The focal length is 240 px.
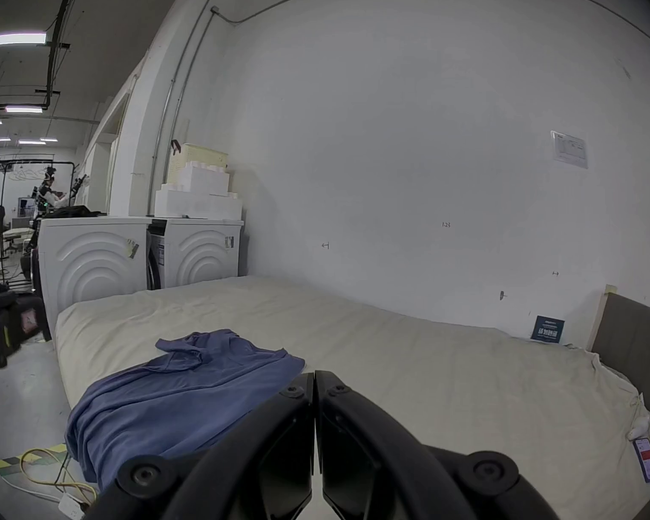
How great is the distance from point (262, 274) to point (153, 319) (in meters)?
1.001

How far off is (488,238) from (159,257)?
166.1 centimetres

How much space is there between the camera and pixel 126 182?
1537mm

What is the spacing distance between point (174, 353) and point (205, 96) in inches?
95.34

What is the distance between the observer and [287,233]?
153.3 centimetres

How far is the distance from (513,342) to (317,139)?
1516 mm

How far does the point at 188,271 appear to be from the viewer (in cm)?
123.4

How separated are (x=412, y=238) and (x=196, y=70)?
244.7 cm

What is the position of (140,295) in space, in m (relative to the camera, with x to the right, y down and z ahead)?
(-0.801, 0.147, 0.846)

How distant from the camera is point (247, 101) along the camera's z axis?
168.0 cm

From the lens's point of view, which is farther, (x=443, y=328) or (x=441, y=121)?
(x=441, y=121)

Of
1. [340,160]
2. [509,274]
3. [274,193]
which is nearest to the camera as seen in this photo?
[509,274]

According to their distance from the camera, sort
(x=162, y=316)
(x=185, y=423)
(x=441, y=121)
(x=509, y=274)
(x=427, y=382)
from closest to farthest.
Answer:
(x=185, y=423) < (x=427, y=382) < (x=162, y=316) < (x=509, y=274) < (x=441, y=121)

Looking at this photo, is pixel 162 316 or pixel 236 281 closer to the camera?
pixel 162 316

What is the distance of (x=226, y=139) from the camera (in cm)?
180.7

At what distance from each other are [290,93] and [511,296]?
73.27 inches

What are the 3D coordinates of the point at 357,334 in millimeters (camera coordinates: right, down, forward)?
(117, 263, 830)

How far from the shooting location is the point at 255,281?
1.370m

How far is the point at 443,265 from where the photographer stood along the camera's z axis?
3.599 feet

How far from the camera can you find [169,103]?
1.552 meters

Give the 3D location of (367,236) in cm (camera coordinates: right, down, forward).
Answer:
(22.9, -12.8, 128.0)

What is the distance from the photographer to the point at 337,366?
599mm

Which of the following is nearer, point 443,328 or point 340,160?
point 443,328
